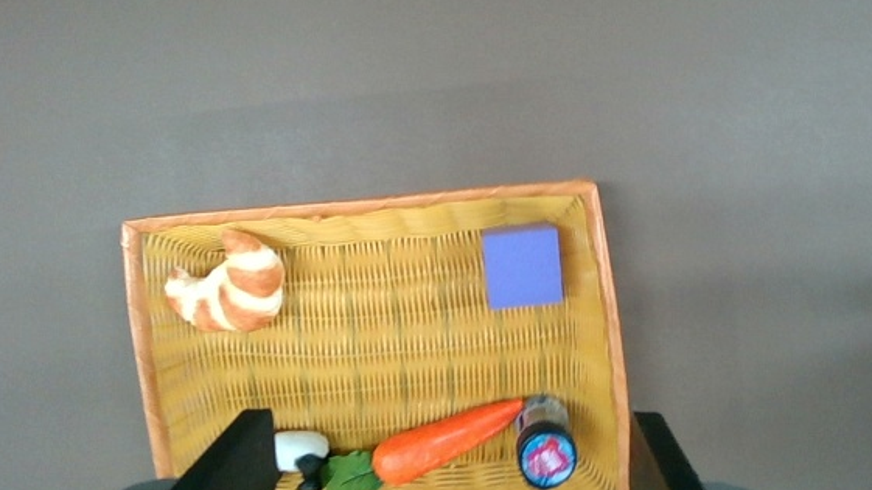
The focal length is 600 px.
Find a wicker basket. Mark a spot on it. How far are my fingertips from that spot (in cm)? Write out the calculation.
Where the fingertips would meet: pixel (452, 447), depth ≈ 16.4 cm
Wicker basket: pixel (386, 341), depth ≈ 55.4 cm
Forward = object depth − fingertip depth = 55.4 − 16.4 = 39.0 cm
Right of the fingertips ≈ -8.5 cm
Down from the fingertips ≈ 5.0 cm
Total distance = √(forward² + right² + down²) = √(39.0² + (-8.5)² + 5.0²) = 40.2 cm
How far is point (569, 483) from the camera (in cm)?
52.4
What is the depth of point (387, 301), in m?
0.553
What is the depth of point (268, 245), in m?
0.548
